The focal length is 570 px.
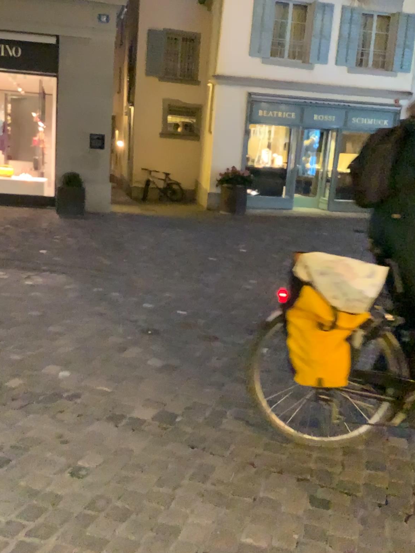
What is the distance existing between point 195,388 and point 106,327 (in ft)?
3.63

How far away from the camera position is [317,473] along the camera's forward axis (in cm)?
246

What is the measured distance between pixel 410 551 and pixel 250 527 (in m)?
0.56

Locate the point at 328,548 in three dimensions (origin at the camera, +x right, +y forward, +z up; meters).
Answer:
(0.41, 2.01, -0.93)

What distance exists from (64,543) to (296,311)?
3.88 ft

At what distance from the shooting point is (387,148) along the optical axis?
92.2 inches

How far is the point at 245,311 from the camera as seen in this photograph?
4.68 meters

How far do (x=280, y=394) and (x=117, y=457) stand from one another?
0.89 m

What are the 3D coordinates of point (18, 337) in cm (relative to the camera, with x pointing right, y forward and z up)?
(-123, 372, -40)

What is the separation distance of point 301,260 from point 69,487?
4.10 ft

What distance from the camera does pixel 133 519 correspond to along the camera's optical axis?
2062 mm

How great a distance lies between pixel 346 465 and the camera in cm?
254

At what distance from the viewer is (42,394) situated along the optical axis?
2.99 metres

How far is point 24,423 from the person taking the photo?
2.67 m

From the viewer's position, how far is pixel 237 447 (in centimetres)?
264

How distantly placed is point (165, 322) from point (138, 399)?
129 cm

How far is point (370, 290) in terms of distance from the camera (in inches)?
80.3

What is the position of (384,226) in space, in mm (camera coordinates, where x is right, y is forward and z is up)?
(724, 2350, 207)
